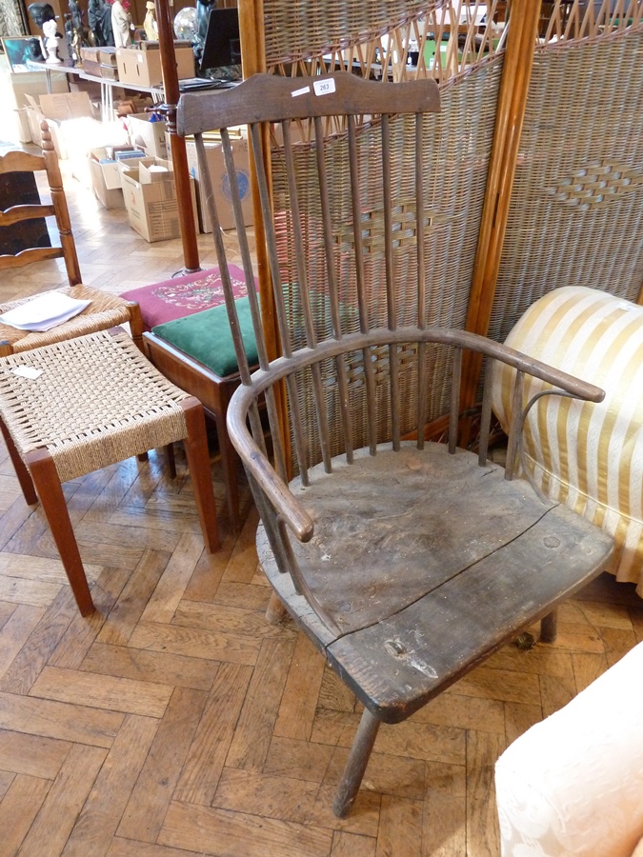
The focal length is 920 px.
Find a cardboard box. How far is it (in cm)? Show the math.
Position in the image: (222, 182)
Opposite edges: (217, 143), (228, 229)
Size in the image = √((228 − 217)² + (229 − 143)²) = 87 px
Real size ≈ 33.8 cm
Depth = focal length × real size ÷ size in the image = 920 × 33.8 ÷ 87 = 357.4 cm
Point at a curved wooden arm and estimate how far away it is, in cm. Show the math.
Position in the image: (359, 344)
Opposite edges: (233, 441), (596, 387)
Size in the image = √((596 − 233)² + (441 − 387)²) = 367 px
Real size ≈ 62.2 cm
Depth = focal length × real size ÷ size in the image = 920 × 62.2 ÷ 367 = 155.9 cm
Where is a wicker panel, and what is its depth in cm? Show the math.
Position in the image: (441, 240)
Opposite edges: (310, 463), (498, 57)
Size in the image = √((498 − 310)² + (463 − 57)²) = 447 px
Real size ≈ 85.1 cm
Depth = focal length × real size ÷ size in the image = 920 × 85.1 ÷ 447 = 175.1 cm
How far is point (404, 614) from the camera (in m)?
1.47
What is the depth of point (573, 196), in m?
1.92
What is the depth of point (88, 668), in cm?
182.8
